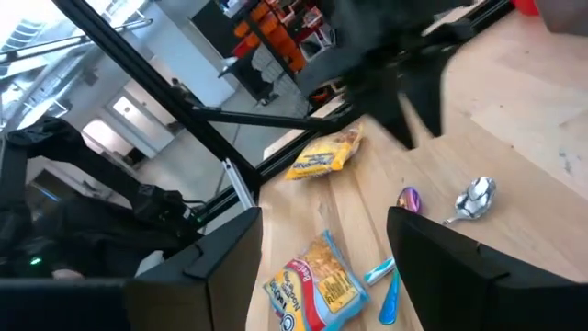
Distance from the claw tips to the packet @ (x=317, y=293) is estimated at 25.5 cm.
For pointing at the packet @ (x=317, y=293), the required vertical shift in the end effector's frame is down.
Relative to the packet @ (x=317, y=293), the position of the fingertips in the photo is higher.
